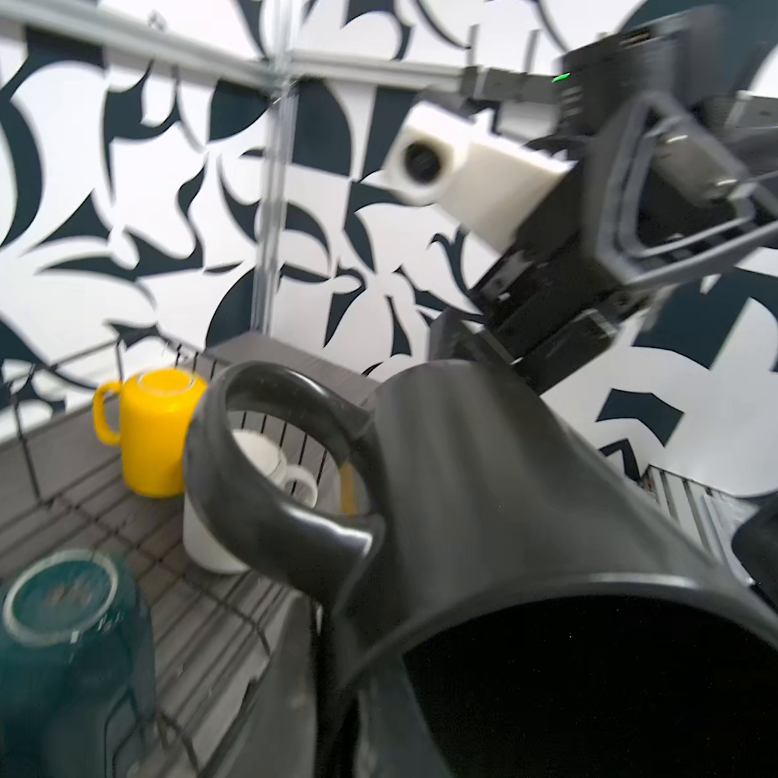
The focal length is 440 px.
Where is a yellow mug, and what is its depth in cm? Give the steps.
Pixel: (160, 395)
Edge pixels: (129, 486), (154, 370)
Size in pixels = √((154 - 129)² + (486 - 370)²) = 119 px
Real size ≈ 11.3 cm
Depth = focal length · real size / size in pixels = 440 · 11.3 / 119 = 41.8 cm
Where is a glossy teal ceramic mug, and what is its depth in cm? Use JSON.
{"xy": [60, 701], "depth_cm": 19.1}
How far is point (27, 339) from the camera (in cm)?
53.9
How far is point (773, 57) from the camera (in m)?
0.472
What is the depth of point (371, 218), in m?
0.760
